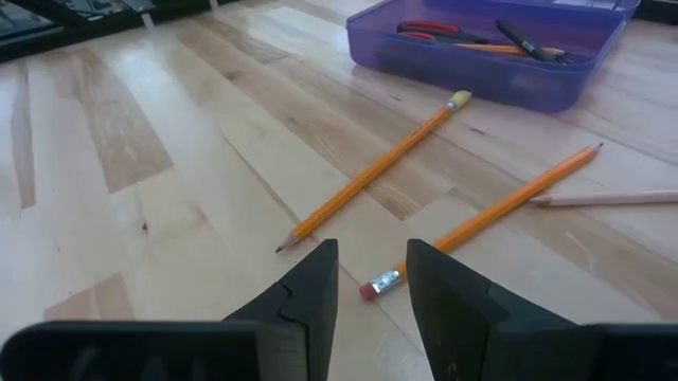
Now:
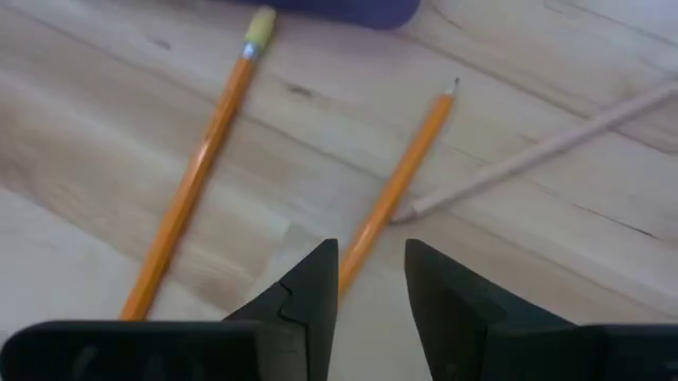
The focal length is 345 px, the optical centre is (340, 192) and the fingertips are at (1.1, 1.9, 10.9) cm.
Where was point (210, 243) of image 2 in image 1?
[397, 184]
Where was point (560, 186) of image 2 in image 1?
out of view
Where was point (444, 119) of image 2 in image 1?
[586, 161]
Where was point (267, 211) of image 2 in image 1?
[438, 178]
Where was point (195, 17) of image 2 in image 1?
[420, 91]
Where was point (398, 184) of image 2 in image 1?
[538, 182]
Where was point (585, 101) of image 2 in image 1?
out of view
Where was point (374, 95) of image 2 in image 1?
[530, 142]
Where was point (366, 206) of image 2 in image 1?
[509, 191]
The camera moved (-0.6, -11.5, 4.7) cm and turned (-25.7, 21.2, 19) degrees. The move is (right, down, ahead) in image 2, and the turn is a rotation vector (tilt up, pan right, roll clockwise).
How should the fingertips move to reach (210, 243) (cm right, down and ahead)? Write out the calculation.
In image 1: (397, 184)
Lens distortion: small
With the camera's turn undone = (397, 184) rotated by (25.7, -21.2, -19) degrees = (231, 18)
Disparity in y = 18 - 243 = -225 px
Pixels from centre = 18 - 192 = -174 px
Depth = (focal length · move down - pixels from centre · move ahead) / disparity = (345 · (-11.5) - (-174) · 4.7) / (-225) = (-3967.5 - (-817.8)) / (-225) = -3149.7 / (-225) = 14.0 cm
Right of the camera = (x - centre x) · depth / focal length = (210 - 340) · 14.0 / 345 = -5.3 cm
Down from the camera = (y - centre y) · depth / focal length = (243 - 192) · 14.0 / 345 = 2.1 cm
Offset = (right, down, depth) - fingertips = (-5.3, 2.1, 14.0) - (1.1, 1.9, 10.9) = (-6.4, 0.2, 3.1) cm
Would the fingertips close on that exact spot? no
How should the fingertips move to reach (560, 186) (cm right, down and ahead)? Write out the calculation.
In image 1: out of view, so can't triangulate
Estimated depth ≈ 15.2 cm
Right of the camera = (x - centre x) · depth / focal length = (560 - 340) · 15.2 / 345 = 9.7 cm
Down from the camera = (y - centre y) · depth / focal length = (186 - 192) · 15.2 / 345 = -0.3 cm
Offset = (right, down, depth) - fingertips = (9.7, -0.3, 15.2) - (1.1, 1.9, 10.9) = (8.6, -2.2, 4.3) cm
Would the fingertips close on that exact spot? no
